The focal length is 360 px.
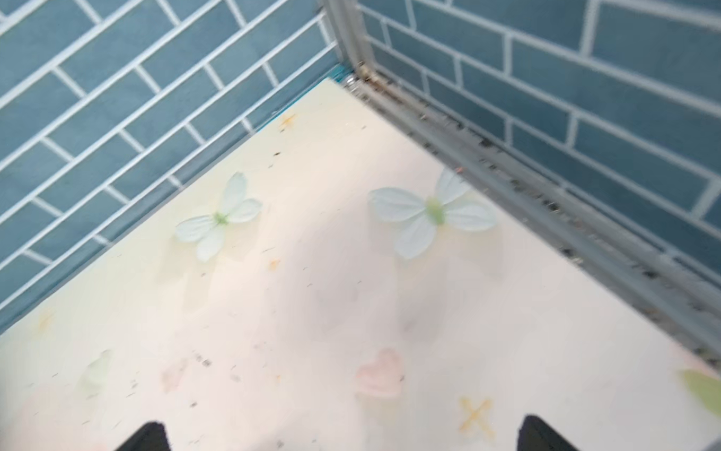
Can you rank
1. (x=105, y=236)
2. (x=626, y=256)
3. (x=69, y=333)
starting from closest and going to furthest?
1. (x=626, y=256)
2. (x=69, y=333)
3. (x=105, y=236)

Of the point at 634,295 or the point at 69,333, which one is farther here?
the point at 69,333

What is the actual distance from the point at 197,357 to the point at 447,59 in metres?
0.352

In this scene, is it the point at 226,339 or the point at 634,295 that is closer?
the point at 634,295

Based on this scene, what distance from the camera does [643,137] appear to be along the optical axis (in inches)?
9.08

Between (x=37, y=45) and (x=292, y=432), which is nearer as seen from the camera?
(x=292, y=432)

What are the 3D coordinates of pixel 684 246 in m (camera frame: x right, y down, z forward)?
(0.213, 0.013, 0.255)

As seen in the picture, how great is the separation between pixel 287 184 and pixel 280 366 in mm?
192

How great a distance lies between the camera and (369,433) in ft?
0.817

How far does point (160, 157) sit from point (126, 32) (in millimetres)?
138

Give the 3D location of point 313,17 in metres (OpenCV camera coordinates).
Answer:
(-0.057, -0.228, 0.420)

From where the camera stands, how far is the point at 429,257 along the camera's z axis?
30.7cm

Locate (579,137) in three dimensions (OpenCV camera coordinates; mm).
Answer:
(157, -59, 273)

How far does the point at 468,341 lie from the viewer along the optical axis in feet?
0.863

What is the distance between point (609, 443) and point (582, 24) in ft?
0.731

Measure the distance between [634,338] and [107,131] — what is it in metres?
0.508

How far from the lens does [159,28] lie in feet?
1.150

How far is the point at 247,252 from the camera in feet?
1.216

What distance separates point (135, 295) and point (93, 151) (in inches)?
6.40

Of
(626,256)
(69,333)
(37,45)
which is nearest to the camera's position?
(626,256)

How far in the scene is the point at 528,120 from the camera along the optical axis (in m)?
0.307

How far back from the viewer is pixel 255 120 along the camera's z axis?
1.520 ft

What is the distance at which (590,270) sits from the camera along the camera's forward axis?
273mm
